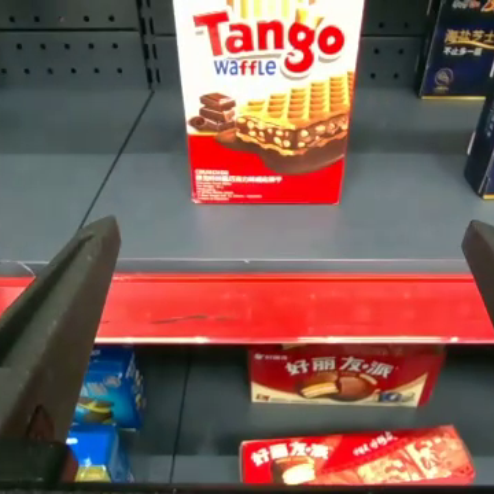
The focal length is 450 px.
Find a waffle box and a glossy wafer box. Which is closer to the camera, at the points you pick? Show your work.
Waffle box: at (269, 50), depth ~ 23.5 cm
Glossy wafer box: at (327, 375), depth ~ 58.5 cm
Comparison: 23.5 < 58.5
Closer: waffle box
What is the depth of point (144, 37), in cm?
47.3
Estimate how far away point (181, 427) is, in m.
0.59
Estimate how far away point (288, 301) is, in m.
0.24
